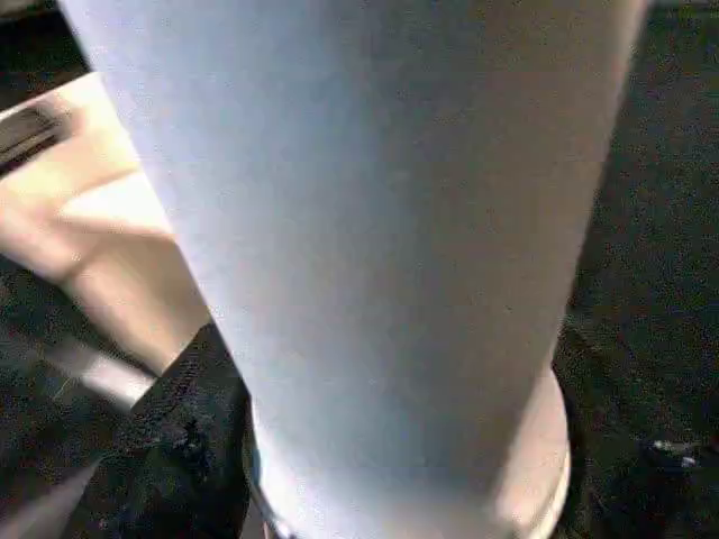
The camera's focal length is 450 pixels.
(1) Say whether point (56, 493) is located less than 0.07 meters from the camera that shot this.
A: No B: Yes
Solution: A
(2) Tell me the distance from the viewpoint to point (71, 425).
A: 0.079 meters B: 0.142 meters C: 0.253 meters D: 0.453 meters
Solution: B
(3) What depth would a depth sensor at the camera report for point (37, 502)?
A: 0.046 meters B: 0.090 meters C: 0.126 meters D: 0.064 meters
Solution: C
